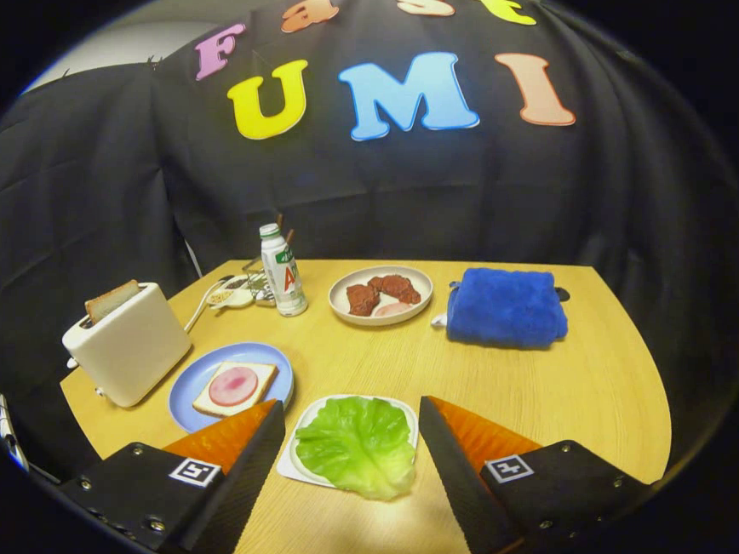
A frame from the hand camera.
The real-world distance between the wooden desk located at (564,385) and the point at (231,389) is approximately 0.45 m.
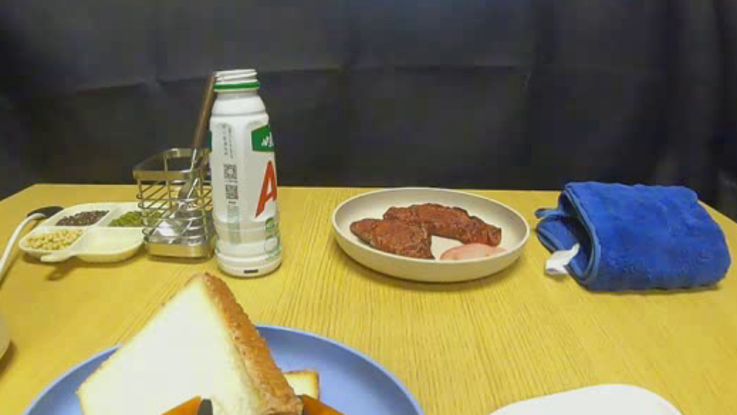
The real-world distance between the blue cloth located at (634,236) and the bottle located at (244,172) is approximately 0.37 m.
